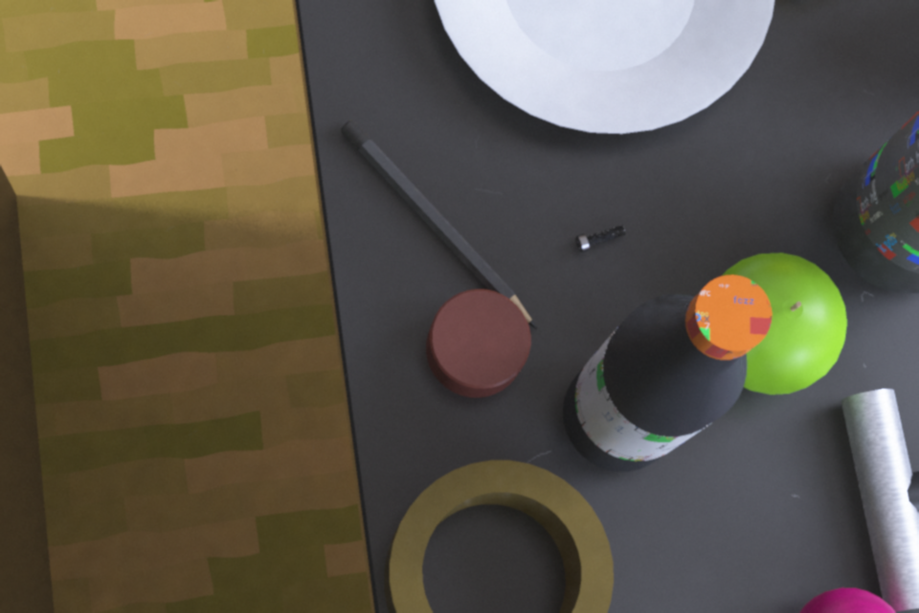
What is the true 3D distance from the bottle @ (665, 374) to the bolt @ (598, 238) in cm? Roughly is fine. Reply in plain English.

Estimated: 19 cm.

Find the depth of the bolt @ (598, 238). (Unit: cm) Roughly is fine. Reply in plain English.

It's roughly 90 cm from the lens.

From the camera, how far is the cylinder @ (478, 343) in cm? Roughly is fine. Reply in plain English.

It's about 86 cm away.

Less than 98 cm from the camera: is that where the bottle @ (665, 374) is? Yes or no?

yes

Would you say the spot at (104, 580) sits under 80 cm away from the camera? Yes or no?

no

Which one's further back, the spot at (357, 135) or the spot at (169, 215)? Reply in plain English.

the spot at (169, 215)

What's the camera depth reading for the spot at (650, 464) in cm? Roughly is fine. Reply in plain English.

Around 87 cm.

